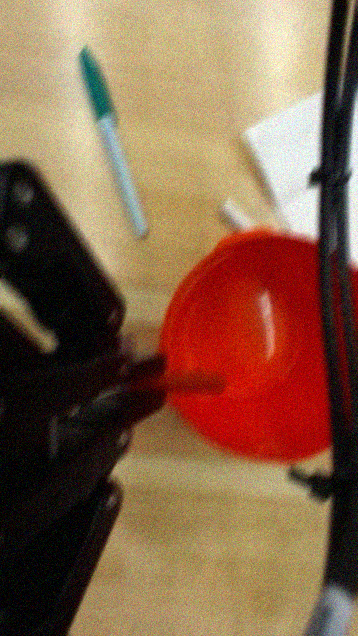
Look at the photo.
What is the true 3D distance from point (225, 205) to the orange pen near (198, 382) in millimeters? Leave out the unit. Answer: 183
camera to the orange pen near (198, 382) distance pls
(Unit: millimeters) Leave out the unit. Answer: 160
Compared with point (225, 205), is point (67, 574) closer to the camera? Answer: yes
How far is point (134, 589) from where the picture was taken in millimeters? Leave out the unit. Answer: 301
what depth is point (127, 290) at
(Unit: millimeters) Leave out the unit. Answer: 296
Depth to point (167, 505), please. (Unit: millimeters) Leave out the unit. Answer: 302
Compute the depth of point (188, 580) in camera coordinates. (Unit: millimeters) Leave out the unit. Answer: 306
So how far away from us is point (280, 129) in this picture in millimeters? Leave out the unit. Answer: 302
